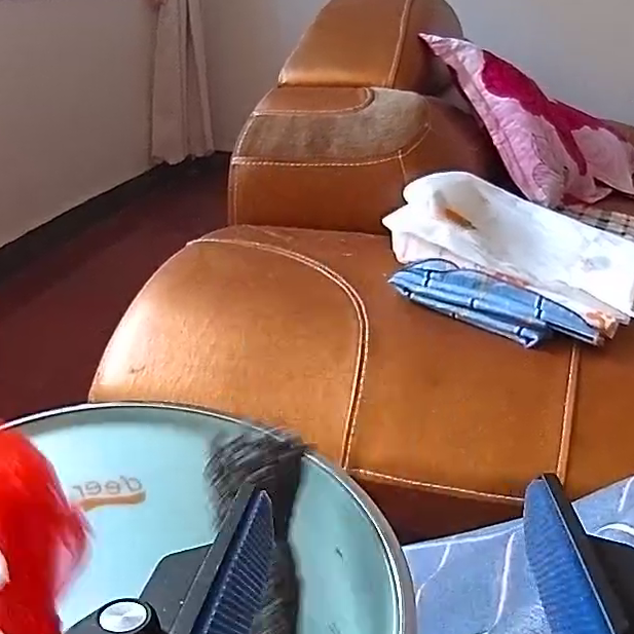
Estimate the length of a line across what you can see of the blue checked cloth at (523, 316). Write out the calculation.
Physical size: about 28.5 cm
Opposite edges: (400, 268), (593, 344)
Apparent size = sqrt((593 - 400)^2 + (344 - 268)^2) = 207 px
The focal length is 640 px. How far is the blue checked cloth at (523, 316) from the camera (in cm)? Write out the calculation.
Depth = focal length * physical size / apparent size = 640 * 28.5 / 207 = 88.1 cm
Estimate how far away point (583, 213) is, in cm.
138.9
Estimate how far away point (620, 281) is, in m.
0.900
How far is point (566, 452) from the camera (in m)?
0.710
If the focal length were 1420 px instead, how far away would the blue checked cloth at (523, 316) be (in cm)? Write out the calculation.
Depth = focal length * physical size / apparent size = 1420 * 28.5 / 207 = 195.5 cm
